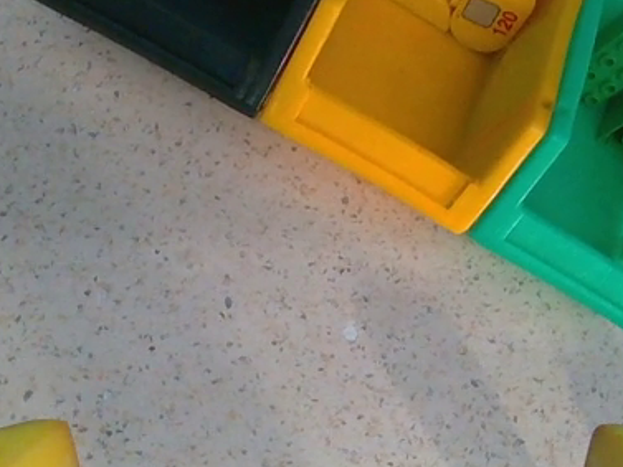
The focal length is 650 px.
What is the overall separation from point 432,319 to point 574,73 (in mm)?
145

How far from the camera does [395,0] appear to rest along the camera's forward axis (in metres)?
0.394

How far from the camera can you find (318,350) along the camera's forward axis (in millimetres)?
318

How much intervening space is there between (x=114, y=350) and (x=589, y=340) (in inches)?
10.29

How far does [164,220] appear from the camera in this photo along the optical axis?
0.314 metres

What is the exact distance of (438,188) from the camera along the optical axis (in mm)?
326

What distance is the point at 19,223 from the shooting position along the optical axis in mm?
293

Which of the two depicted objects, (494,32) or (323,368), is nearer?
(323,368)

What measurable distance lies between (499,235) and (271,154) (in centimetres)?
12.7

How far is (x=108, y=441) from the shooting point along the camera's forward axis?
0.910ft

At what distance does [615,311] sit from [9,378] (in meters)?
0.302

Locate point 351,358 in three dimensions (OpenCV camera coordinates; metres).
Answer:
(0.020, 0.063, 0.322)

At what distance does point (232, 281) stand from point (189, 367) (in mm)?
46

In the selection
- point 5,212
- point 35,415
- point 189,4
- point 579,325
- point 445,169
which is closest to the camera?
point 35,415

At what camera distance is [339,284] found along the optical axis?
13.09 inches

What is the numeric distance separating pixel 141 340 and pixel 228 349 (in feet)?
0.132

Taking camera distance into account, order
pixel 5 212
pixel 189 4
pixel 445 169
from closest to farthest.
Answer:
1. pixel 5 212
2. pixel 445 169
3. pixel 189 4

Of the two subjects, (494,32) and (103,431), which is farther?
(494,32)

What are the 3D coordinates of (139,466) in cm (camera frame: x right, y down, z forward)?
(-7.4, 10.0, 27.8)

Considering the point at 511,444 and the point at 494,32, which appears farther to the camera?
the point at 494,32

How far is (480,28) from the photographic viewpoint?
0.386 m

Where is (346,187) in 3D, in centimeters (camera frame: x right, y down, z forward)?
(1.9, -2.5, 35.1)

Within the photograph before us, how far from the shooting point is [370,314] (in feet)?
1.091
